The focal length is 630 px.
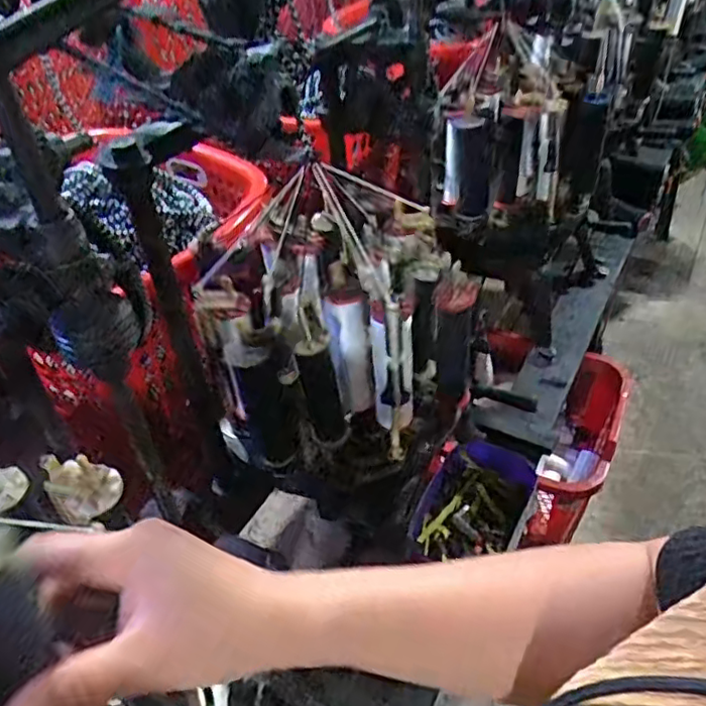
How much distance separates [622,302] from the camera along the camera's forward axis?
1.873 metres

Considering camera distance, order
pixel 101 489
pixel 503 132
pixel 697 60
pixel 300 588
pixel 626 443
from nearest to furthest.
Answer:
pixel 300 588, pixel 101 489, pixel 503 132, pixel 697 60, pixel 626 443

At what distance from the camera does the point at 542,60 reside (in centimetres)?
87.9

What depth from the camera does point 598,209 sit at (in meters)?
1.110

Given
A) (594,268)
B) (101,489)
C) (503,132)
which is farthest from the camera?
(594,268)

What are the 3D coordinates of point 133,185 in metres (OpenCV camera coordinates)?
(-0.172, -0.132, 0.497)

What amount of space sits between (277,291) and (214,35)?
0.790ft

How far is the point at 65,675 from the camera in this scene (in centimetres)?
24.5

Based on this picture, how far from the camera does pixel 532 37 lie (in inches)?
33.69

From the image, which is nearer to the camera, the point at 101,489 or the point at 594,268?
the point at 101,489

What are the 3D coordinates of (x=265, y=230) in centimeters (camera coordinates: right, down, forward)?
(-9.7, -13.7, 70.7)

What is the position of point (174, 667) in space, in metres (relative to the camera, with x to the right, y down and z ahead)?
(-0.076, 0.134, 0.270)

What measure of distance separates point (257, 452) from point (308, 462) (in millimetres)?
58

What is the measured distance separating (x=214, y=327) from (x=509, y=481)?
1.508 ft

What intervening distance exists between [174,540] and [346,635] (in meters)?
0.095

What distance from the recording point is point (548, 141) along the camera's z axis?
2.966ft

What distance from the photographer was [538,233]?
3.241 feet

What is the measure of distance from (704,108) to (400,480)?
3.765 feet

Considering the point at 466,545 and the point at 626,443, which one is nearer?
the point at 466,545

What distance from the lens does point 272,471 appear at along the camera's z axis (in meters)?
0.700

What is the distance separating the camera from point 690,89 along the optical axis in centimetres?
134.6

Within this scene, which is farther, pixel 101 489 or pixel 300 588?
pixel 101 489
